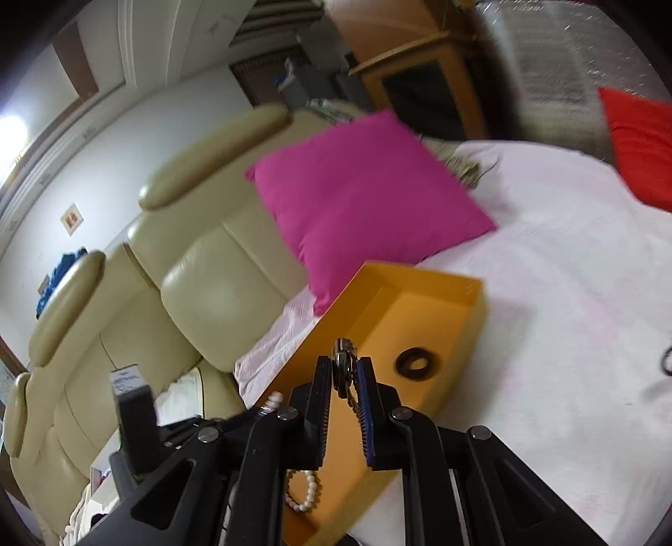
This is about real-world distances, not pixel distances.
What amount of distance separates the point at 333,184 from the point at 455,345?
1.096ft

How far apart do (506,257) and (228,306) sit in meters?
0.539

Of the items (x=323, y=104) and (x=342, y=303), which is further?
(x=323, y=104)

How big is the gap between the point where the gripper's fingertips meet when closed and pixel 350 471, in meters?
0.209

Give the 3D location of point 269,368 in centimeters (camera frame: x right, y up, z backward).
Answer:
(-13.5, -13.8, -46.4)

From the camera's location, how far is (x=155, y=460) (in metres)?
0.110

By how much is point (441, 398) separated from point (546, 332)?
162mm

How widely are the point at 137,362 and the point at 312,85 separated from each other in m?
4.485

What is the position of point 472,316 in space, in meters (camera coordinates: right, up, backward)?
(0.143, -0.023, -0.254)

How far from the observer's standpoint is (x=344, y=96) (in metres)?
3.580

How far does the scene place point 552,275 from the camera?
28.8cm

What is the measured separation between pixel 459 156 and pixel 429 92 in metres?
0.412

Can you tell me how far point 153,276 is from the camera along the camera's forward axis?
1.808 feet

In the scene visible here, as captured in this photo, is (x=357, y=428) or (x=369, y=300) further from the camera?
(x=369, y=300)

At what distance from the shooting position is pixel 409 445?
0.205 ft

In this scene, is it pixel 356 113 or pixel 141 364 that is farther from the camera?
pixel 356 113

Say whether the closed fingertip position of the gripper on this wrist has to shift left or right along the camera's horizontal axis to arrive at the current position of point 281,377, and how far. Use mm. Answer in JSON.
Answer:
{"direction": "left", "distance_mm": 84}

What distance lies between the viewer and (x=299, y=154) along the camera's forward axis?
456 mm

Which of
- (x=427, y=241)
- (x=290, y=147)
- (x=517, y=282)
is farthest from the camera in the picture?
(x=290, y=147)

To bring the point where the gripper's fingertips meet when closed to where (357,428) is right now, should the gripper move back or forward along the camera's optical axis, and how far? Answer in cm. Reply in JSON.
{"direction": "forward", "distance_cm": 15.9}

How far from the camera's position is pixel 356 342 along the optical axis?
1.268 ft

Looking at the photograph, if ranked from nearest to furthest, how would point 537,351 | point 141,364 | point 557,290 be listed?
1. point 537,351
2. point 557,290
3. point 141,364

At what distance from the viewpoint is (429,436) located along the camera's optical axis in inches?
2.52

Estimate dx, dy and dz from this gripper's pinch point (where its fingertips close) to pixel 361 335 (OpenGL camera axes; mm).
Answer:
(31, -25, -262)

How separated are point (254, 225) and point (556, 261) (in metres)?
0.583

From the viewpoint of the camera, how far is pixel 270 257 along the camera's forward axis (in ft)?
1.712

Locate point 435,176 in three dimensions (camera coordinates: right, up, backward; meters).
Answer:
(0.183, 0.229, -0.434)
